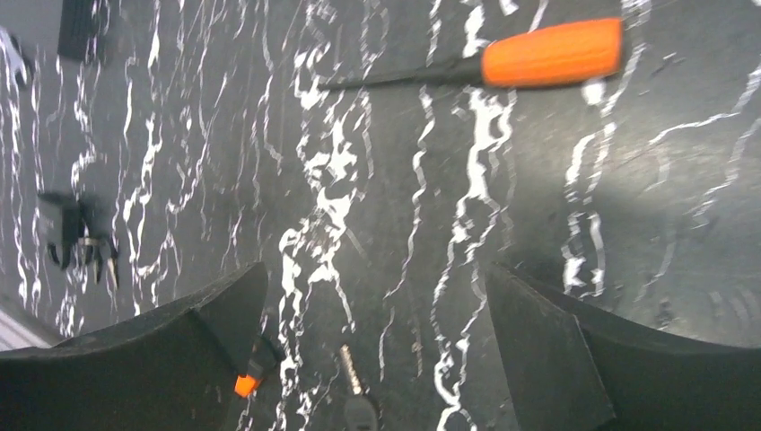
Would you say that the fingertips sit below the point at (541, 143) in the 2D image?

yes

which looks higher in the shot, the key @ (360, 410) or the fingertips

the fingertips

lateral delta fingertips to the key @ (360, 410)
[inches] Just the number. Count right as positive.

-0.3

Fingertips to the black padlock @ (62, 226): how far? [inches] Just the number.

17.1

